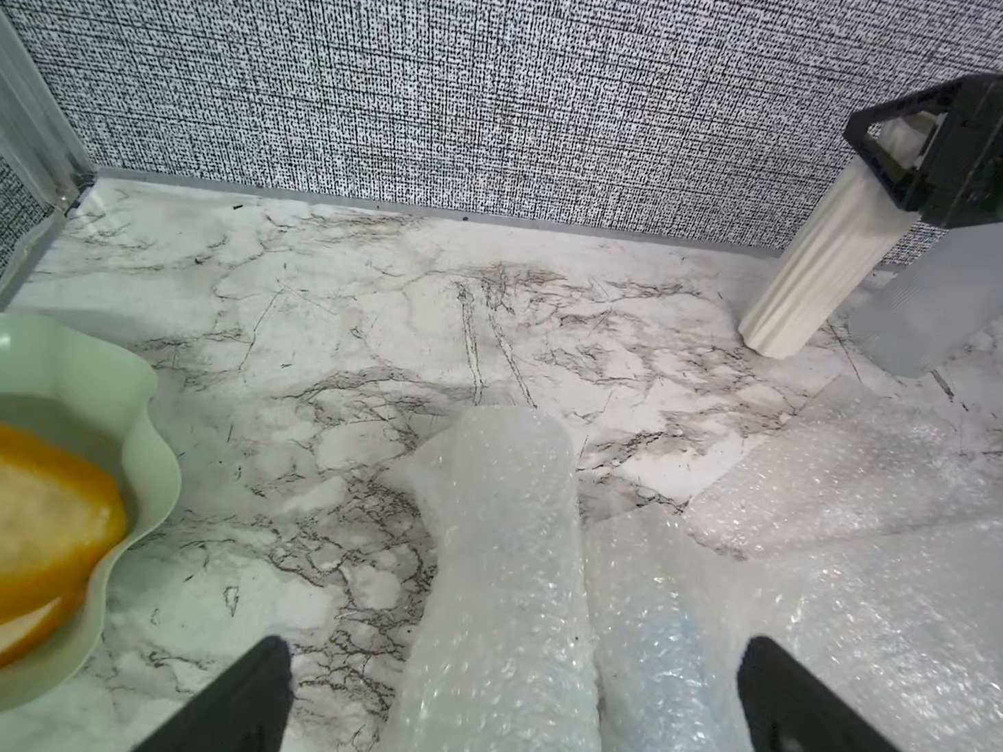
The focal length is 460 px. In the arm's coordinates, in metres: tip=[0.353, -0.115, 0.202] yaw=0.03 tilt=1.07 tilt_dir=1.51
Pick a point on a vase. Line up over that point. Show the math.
Vase: at (822, 264)
Going straight down, the gripper lands at: (459, 695)
Offset right in the picture ≈ 0.257 m
Offset up in the picture ≈ 0.262 m
Picture right, in the arm's axes = (cos(yaw), sin(yaw)) = (cos(0.03), sin(0.03)) = (1.000, 0.030)
Picture up, in the arm's axes = (-sin(yaw), cos(yaw)) = (-0.030, 1.000)
Move = offset right × picture right + offset up × picture up = 0.257 × (1.000, 0.030) + 0.262 × (-0.030, 1.000) = (0.249, 0.270) m
Target = tip + move = (0.353, -0.115) + (0.249, 0.270) = (0.602, 0.155) m
Length of the move = √(0.249² + 0.270²) = 0.367 m
Lined up to begin with (within 0.02 m)? 0.367 ≥ 0.02, so no
